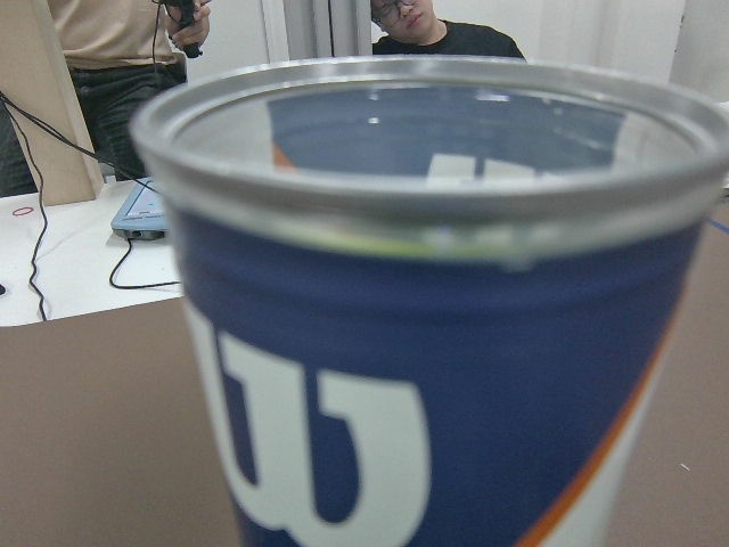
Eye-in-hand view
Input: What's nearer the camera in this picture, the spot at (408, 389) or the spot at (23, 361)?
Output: The spot at (408, 389).
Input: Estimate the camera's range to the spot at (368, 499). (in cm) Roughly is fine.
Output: 14 centimeters.
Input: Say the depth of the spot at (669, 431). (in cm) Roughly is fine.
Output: 33 centimeters.
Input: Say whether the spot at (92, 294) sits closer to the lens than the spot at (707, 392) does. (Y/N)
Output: N.
